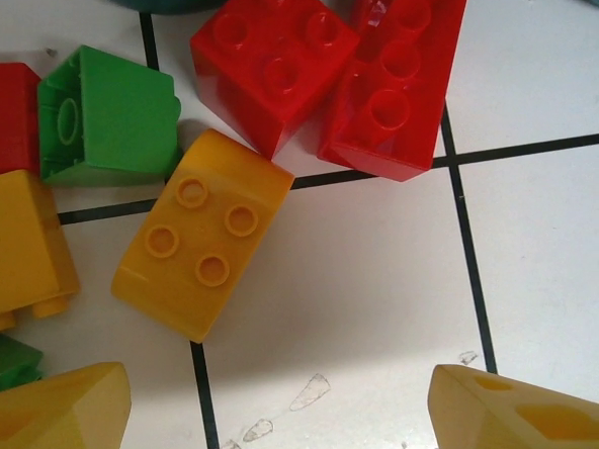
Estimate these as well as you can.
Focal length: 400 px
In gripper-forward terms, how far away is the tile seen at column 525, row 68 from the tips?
The forward distance from the fingertips along the tool axis to the tile seen at column 525, row 68 is 0.093 meters.

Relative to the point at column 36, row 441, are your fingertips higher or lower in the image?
In the image, the fingertips appear higher than the point at column 36, row 441.

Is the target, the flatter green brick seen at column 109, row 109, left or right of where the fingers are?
To reach the flatter green brick seen at column 109, row 109, the hand has to go left.

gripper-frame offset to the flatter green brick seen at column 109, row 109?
The hand-frame displacement from the fingertips to the flatter green brick seen at column 109, row 109 is 0.045 meters left, 0.056 meters up and 0.042 meters forward.

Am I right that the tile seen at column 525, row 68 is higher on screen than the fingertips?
Yes.

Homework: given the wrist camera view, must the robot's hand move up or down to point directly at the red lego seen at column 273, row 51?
Going by the hand-eye camera, the hand must shift toward the red lego seen at column 273, row 51 up.

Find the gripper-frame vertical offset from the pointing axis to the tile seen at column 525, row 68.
The TCP, moving up or down in the tool frame to center on the tile seen at column 525, row 68, needs to go 0.063 meters up.

